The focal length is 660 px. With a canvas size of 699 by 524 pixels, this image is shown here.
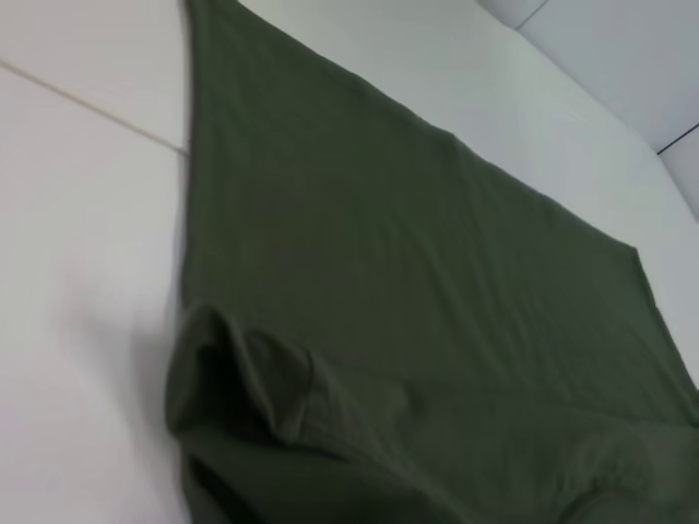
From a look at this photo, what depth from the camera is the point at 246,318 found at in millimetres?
280

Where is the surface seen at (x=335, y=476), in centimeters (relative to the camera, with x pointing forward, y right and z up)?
(25.5, -0.2, -8.1)

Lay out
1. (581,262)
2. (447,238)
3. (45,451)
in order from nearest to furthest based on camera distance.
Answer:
(45,451), (447,238), (581,262)

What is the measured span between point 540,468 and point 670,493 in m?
0.149

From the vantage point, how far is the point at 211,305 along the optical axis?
0.872 feet

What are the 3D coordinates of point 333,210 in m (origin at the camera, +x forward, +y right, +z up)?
(0.373, -0.005, 0.032)

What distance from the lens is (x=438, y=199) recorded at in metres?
0.469

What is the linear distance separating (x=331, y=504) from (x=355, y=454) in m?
0.028

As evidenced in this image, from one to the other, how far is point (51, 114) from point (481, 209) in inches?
12.76

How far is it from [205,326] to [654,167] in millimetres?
997

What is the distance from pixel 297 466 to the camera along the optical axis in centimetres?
24.5

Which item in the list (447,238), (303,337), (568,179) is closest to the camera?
(303,337)

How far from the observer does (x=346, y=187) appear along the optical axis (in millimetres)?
396

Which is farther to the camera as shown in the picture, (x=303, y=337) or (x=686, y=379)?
(x=686, y=379)

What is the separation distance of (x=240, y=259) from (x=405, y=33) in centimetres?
40.9

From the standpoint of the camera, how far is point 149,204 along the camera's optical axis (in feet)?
0.936

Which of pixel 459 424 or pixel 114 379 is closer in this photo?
pixel 114 379

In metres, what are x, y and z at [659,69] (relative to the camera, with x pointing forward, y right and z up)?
(1.022, 0.482, 0.300)

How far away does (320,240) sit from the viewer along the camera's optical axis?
13.72 inches

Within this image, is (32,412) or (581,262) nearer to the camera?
(32,412)

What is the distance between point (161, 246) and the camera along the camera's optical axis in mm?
276

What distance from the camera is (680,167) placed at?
111.9 centimetres

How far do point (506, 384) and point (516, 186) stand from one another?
9.70 inches
